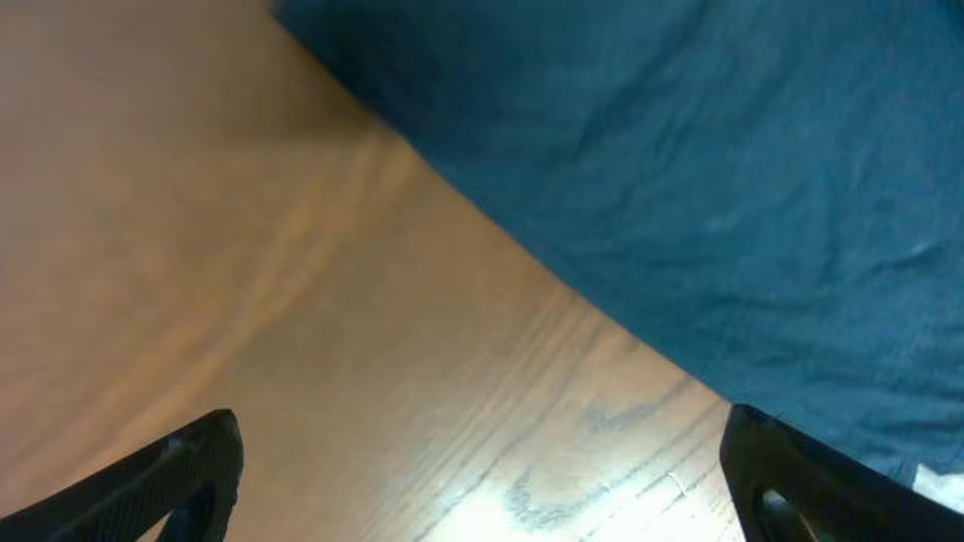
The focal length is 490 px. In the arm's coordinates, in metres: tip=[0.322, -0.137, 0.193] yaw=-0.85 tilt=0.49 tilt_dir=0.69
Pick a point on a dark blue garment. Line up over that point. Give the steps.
Dark blue garment: at (704, 143)
Going straight down, the gripper lands at: (473, 347)
Error right in the image ≈ 0.135 m
Error up in the image ≈ 0.120 m
Image right, in the arm's axes = (cos(yaw), sin(yaw)) = (cos(-0.85), sin(-0.85)) = (0.660, -0.751)
Image up, in the arm's axes = (-sin(yaw), cos(yaw)) = (0.751, 0.660)
Move = error right × image right + error up × image up = 0.135 × (0.660, -0.751) + 0.120 × (0.751, 0.660) = (0.179, -0.022) m
Target = tip + move = (0.322, -0.137) + (0.179, -0.022) = (0.501, -0.159) m
Length of the move = √(0.179² + (-0.022)²) = 0.180 m
Lined up before the move (within 0.02 m)? 0.180 ≥ 0.02, so no
